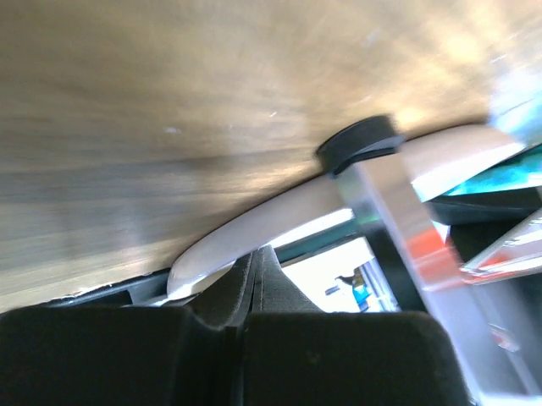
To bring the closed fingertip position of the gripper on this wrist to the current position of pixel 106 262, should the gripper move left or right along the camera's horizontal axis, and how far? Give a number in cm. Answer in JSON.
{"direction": "left", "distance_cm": 5.1}

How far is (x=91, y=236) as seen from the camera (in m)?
0.082

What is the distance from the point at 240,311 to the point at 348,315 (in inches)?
1.77

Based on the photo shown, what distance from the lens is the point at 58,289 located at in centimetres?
12.2

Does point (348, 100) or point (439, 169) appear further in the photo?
point (439, 169)

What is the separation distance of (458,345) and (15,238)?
0.102 m

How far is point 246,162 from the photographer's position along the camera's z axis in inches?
3.08

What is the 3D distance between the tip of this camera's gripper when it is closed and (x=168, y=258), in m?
0.042

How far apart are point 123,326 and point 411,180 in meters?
0.079

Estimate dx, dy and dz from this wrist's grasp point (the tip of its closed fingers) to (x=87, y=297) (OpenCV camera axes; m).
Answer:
(-0.090, 0.028, 0.022)

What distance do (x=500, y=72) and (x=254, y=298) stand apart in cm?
9.0

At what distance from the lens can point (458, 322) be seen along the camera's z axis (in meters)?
0.081

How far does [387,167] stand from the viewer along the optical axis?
0.288 feet

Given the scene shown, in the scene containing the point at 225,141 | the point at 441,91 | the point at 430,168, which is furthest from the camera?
the point at 430,168

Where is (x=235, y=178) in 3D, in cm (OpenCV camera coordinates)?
(-1.0, -0.7, 8.6)

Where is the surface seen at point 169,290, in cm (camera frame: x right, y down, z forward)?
(-5.2, 4.2, 16.7)

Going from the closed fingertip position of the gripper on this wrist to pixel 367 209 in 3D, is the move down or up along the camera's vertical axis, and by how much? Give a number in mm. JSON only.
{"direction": "up", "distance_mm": 18}

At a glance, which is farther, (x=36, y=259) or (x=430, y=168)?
(x=430, y=168)

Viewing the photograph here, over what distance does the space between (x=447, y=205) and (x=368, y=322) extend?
298 mm

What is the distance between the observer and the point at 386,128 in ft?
0.275

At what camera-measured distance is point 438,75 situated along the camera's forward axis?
0.075m

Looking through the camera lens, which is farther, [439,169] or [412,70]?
[439,169]

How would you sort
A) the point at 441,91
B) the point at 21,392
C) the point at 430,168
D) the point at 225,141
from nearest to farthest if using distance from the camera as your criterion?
1. the point at 21,392
2. the point at 225,141
3. the point at 441,91
4. the point at 430,168

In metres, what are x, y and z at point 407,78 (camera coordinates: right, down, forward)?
(0.028, -0.027, 0.070)

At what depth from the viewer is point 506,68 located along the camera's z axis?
8.9 centimetres

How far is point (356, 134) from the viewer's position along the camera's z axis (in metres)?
0.083
